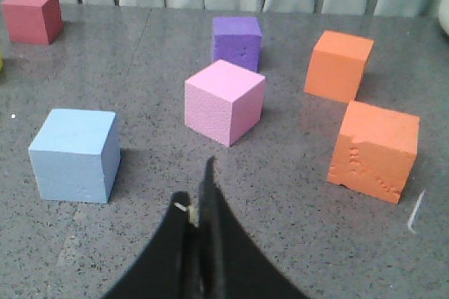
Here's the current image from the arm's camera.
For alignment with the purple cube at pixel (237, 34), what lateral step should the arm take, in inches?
2.1 in right
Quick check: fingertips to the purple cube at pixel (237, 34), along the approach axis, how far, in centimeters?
roughly 42.9 cm
